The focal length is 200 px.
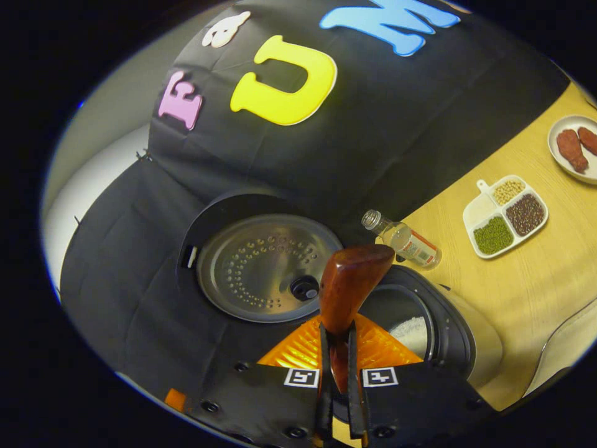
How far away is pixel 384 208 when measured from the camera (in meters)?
0.624

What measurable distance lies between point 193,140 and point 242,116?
0.794 feet

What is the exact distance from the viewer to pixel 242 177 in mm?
698

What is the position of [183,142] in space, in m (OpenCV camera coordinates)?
(-0.488, -0.366, 0.644)

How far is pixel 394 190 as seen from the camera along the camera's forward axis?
0.570m

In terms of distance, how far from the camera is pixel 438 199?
47.4 centimetres

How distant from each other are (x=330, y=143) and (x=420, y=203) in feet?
1.191

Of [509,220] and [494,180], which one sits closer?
[509,220]

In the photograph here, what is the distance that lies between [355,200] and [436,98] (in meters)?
0.459

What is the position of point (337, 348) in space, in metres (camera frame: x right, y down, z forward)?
(0.019, 0.086, 0.097)

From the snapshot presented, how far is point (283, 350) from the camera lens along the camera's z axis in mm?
86

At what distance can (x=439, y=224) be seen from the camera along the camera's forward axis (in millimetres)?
413

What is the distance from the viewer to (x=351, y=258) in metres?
0.081

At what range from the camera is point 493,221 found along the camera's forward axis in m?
0.236

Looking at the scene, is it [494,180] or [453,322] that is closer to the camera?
[453,322]

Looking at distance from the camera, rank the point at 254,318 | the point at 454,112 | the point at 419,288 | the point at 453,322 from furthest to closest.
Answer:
the point at 454,112 → the point at 254,318 → the point at 419,288 → the point at 453,322

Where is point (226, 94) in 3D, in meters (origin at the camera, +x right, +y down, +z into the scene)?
(-0.275, -0.488, 0.510)

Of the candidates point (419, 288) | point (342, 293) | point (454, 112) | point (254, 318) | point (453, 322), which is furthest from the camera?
point (454, 112)

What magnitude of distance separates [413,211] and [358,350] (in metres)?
0.636

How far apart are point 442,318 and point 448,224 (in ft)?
1.190

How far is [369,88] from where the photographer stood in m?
0.388

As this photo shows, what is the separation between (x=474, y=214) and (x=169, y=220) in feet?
3.673
